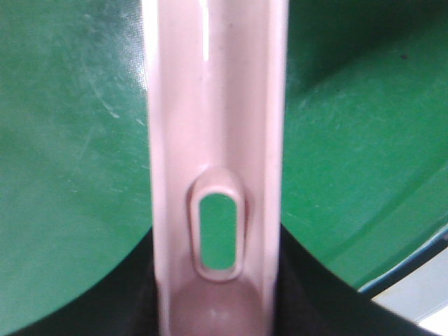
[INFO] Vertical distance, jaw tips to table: 85 mm
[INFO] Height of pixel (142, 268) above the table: 116 mm
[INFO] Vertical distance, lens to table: 166 mm
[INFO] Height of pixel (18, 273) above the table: 0 mm
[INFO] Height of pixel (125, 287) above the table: 125 mm
